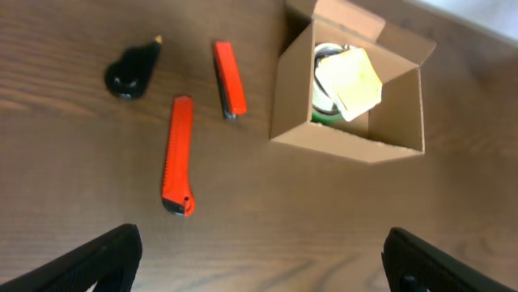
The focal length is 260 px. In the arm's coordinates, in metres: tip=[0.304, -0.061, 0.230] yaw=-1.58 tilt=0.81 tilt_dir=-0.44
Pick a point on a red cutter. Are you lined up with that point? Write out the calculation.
Red cutter: pixel (176, 195)
Going straight down, the gripper lands at: (175, 222)
Gap right in the picture ≈ -0.003 m
Gap up in the picture ≈ 0.030 m
Picture right, in the arm's axes = (cos(yaw), sin(yaw)) = (cos(-1.58), sin(-1.58)) = (-0.009, -1.000)
Picture up, in the arm's axes = (-sin(yaw), cos(yaw)) = (1.000, -0.009)
Move = gap right * picture right + gap up * picture up = -0.003 * (-0.009, -1.000) + 0.030 * (1.000, -0.009) = (0.030, 0.003) m
Goal = tip + move = (0.304, -0.061) + (0.030, 0.003) = (0.334, -0.058) m
Length of the move = sqrt(0.030^2 + 0.003^2) = 0.030 m
Lined up (within 0.02 m)? 0.030 >= 0.02, so no
